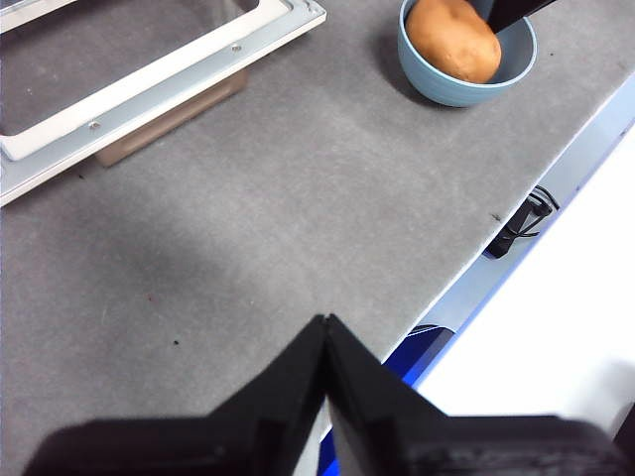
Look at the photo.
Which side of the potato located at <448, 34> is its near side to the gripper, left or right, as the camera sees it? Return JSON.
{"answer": "left"}
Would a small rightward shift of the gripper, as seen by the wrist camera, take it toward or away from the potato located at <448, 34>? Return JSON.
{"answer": "toward"}
